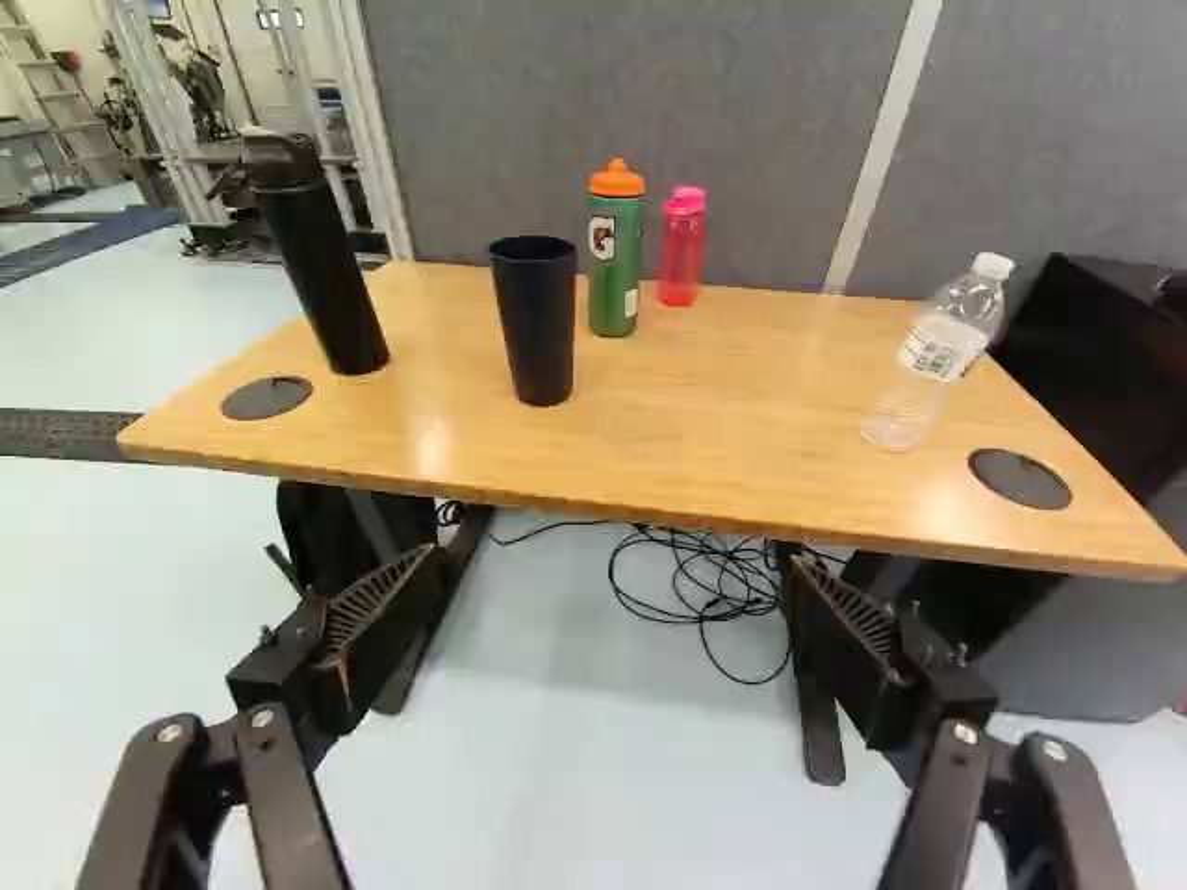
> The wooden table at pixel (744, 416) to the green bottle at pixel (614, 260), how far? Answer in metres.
0.277
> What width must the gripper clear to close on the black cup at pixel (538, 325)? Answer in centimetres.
7.8
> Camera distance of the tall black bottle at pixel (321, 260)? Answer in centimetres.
48.0
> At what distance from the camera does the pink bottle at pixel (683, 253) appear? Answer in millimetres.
711
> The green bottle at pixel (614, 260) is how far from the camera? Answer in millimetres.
599
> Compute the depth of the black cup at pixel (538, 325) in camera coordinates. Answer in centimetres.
45.8
